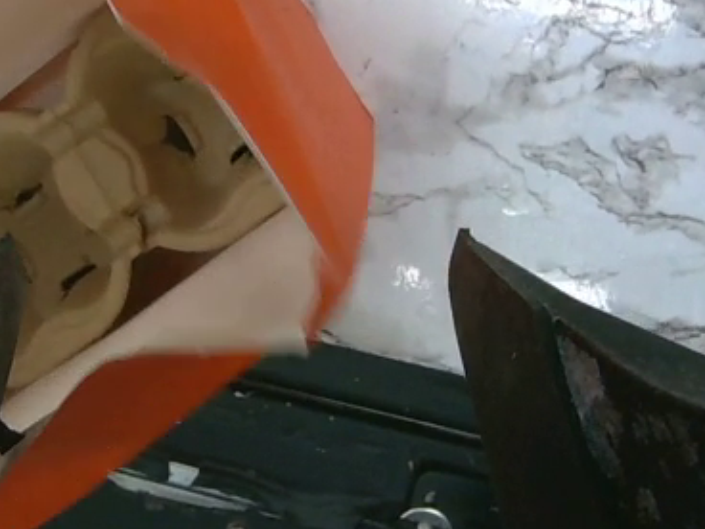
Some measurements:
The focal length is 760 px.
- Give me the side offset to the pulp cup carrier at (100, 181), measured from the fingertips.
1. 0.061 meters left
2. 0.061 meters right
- 1
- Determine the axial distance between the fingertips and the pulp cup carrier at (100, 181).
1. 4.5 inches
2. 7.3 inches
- 1
